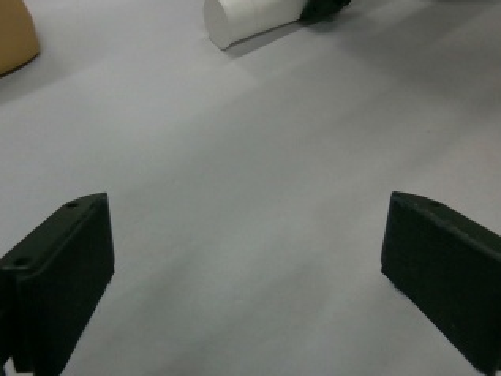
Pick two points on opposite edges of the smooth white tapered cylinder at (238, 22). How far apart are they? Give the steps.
Real size: about 5.0 cm
Opposite edges: (206, 22), (288, 22)
Apparent size = 288 - 206 = 82 px
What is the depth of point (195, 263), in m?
0.127
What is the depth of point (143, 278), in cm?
12.4
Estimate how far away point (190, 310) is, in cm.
11.8
